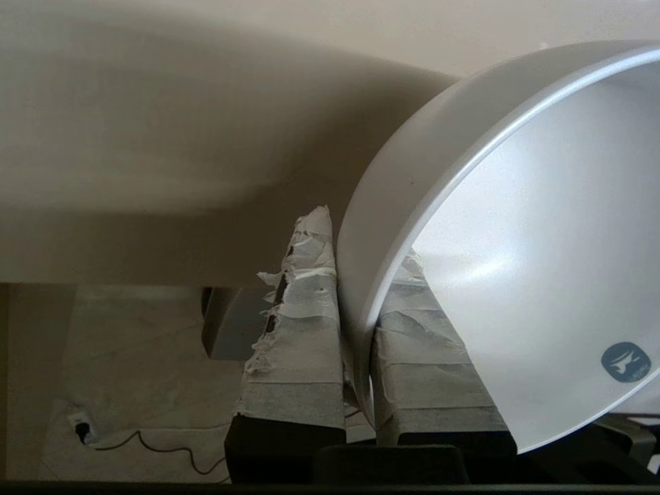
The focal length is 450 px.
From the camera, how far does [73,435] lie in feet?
4.431

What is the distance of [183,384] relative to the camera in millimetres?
1405

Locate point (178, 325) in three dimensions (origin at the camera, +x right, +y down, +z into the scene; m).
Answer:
(-0.446, 0.230, 1.293)

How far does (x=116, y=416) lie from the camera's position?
4.509 ft

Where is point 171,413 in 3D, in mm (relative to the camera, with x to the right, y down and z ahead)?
(-524, 549, 1444)

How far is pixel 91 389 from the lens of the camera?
129.4 cm

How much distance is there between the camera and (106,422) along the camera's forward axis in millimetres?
1370

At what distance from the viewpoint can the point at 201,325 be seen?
1.318 metres

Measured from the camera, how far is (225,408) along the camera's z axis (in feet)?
5.004

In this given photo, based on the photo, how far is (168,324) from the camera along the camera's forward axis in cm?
127.9

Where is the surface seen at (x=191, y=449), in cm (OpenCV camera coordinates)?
(-49.8, 72.5, 156.9)

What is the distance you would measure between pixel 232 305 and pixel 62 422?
2.492 ft

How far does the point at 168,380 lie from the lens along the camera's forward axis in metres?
1.378
